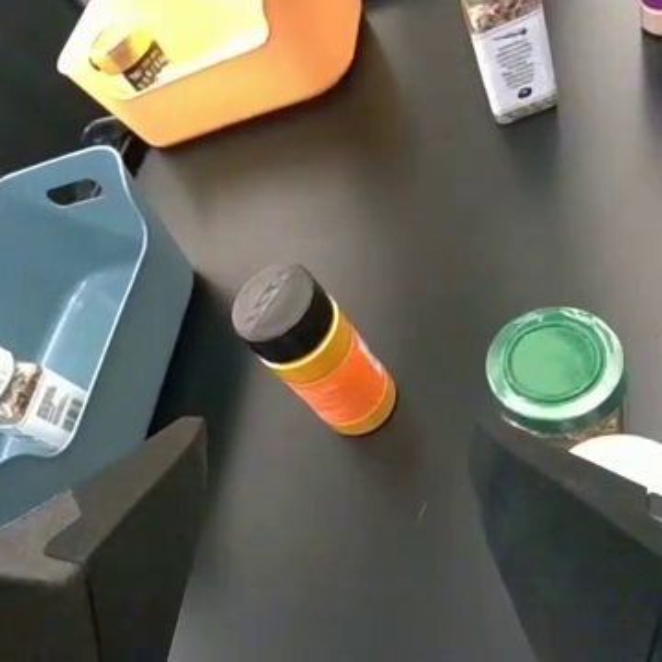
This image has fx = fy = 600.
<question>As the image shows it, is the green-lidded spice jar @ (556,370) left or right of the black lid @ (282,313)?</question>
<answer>right</answer>
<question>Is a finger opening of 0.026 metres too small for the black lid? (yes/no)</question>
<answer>yes</answer>
